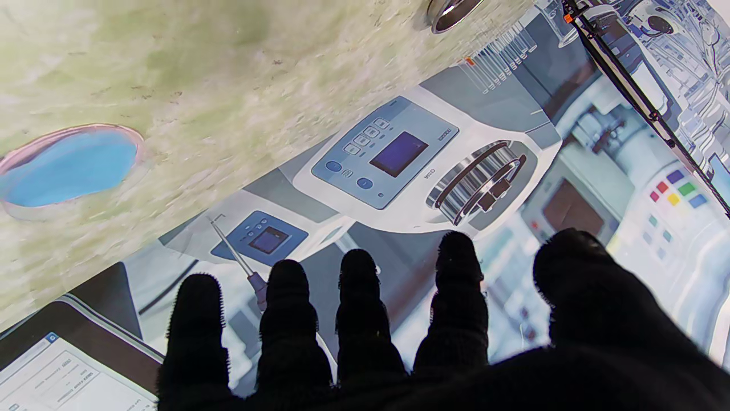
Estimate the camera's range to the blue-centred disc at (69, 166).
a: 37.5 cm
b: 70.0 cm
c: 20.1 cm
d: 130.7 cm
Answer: c
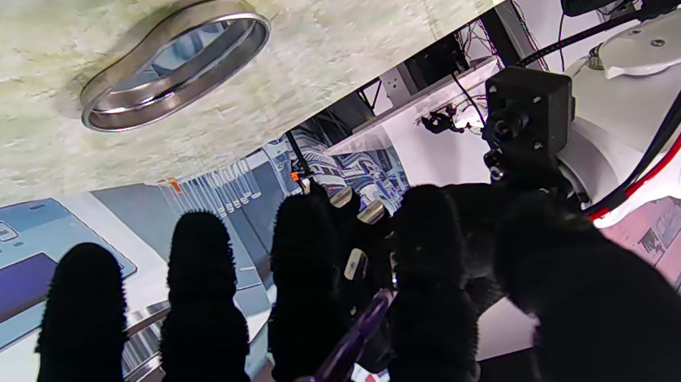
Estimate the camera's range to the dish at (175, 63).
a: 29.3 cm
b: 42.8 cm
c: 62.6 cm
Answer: b
